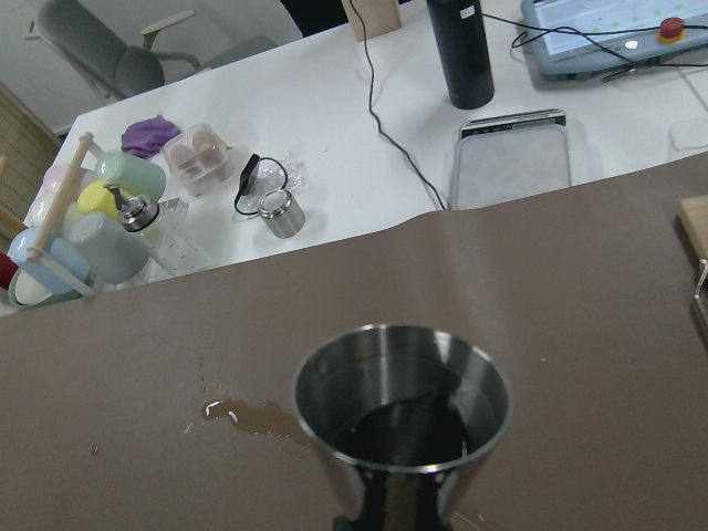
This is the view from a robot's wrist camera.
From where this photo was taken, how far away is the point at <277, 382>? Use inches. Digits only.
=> 19.9
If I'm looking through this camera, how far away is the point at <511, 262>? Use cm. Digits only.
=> 49.2
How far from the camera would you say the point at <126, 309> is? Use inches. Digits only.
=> 24.9
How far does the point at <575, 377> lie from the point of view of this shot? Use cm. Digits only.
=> 41.4
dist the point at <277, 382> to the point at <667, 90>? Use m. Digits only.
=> 0.639
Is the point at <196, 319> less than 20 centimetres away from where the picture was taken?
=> no
